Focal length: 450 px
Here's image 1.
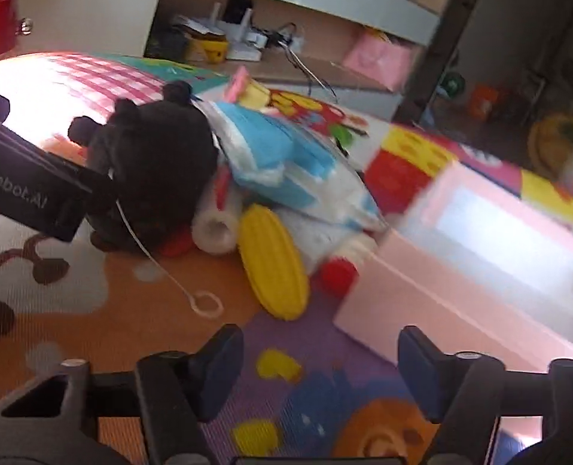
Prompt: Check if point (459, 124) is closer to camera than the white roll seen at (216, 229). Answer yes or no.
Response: no

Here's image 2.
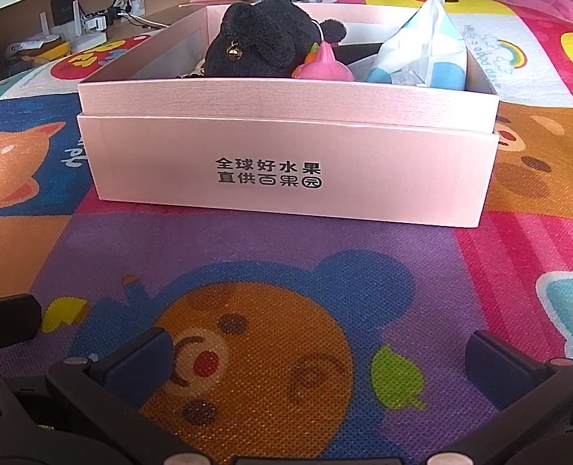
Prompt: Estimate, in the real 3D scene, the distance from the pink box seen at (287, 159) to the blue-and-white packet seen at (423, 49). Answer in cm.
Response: 9.2

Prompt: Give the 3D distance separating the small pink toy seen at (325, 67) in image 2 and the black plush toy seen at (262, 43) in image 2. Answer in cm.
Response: 4.2

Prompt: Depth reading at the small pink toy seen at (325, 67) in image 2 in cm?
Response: 20.1

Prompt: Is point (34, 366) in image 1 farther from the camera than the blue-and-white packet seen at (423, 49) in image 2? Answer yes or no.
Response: no

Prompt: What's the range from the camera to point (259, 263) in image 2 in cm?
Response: 19.0

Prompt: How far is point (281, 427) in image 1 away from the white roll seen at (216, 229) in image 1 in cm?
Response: 11.7

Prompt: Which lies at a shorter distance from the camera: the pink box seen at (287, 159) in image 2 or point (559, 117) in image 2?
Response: pink box seen at (287, 159) in image 2

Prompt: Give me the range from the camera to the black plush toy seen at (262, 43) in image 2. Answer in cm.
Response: 22.0

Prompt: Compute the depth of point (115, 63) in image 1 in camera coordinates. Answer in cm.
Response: 47.7

